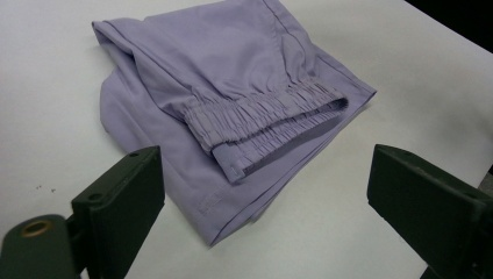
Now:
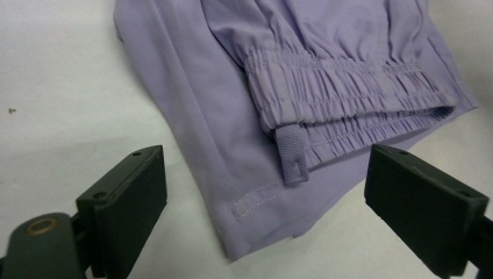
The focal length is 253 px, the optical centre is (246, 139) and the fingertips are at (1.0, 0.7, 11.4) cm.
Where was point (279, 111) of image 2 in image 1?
[209, 139]
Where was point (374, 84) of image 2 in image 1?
[278, 102]
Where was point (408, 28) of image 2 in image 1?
[297, 60]
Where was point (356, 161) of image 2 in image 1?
[288, 157]
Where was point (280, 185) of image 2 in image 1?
[228, 185]
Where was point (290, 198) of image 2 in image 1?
[237, 192]
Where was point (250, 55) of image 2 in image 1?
[185, 113]
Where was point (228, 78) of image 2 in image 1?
[176, 131]
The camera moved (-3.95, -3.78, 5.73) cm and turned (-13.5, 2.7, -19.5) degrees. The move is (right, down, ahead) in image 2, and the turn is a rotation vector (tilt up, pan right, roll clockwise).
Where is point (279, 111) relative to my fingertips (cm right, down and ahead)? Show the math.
Same point in image 1: (209, 139)
Lens distortion: small
With the camera's turn undone = (209, 139) rotated by (13.5, -2.7, 19.5) degrees = (208, 64)
Parallax in x = 208 − 279 = -71 px
Pixels from centre = 208 − 246 = -38 px
Depth = (focal length × move right − pixels from centre × move ahead) / parallax = (253 × (-3.95) − (-38) × 5.73) / (-71) = (-999.35 − (-217.74)) / (-71) = -781.61 / (-71) = 11.0 cm
Right of the camera = (x − centre x) × depth / focal length = (279 − 246) × 11.0 / 253 = 1.4 cm
Down from the camera = (y − centre y) × depth / focal length = (111 − 139) × 11.0 / 253 = -1.2 cm
From the fingertips = (right, down, depth) − fingertips = (1.4, -1.2, 11.0) − (1.0, 0.7, 11.4) = (0.4, -1.9, -0.4) cm
Between the fingers? no
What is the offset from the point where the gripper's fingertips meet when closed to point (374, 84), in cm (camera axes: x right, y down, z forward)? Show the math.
Same point in image 1: (278, 102)
Lens distortion: small
With the camera's turn undone = (278, 102) rotated by (13.5, -2.7, 19.5) degrees = (289, 51)
Parallax in x = 289 − 374 = -85 px
Pixels from centre = 289 − 246 = 43 px
Depth = (focal length × move right − pixels from centre × move ahead) / parallax = (253 × (-3.95) − 43 × 5.73) / (-85) = (-999.35 − 246.39) / (-85) = -1245.74 / (-85) = 14.7 cm
Right of the camera = (x − centre x) × depth / focal length = (374 − 246) × 14.7 / 253 = 7.4 cm
Down from the camera = (y − centre y) × depth / focal length = (84 − 139) × 14.7 / 253 = -3.2 cm
From the fingertips = (right, down, depth) − fingertips = (7.4, -3.2, 14.7) − (1.0, 0.7, 11.4) = (6.4, -3.9, 3.3) cm
Between the fingers? no
